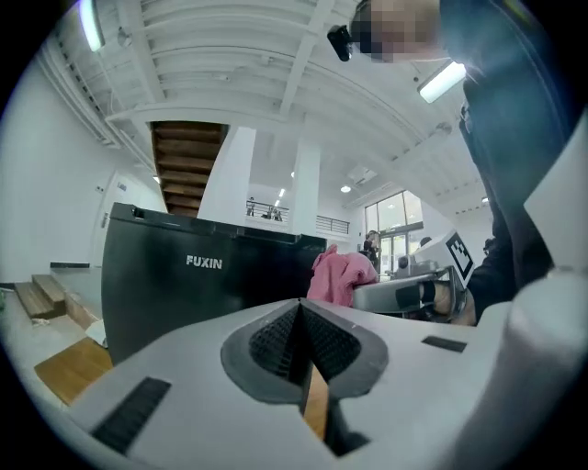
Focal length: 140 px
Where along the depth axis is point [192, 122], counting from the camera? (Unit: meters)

Depth: 1.378 meters.

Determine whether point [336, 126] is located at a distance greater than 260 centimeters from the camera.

no

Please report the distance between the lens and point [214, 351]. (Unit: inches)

It's roughly 1.6 inches from the lens.

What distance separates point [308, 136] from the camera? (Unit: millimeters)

I'd estimate 1387 millimeters.

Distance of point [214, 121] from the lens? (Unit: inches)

Roughly 51.2 inches from the viewpoint.

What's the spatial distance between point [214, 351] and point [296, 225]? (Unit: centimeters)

Around 114.0 centimeters.

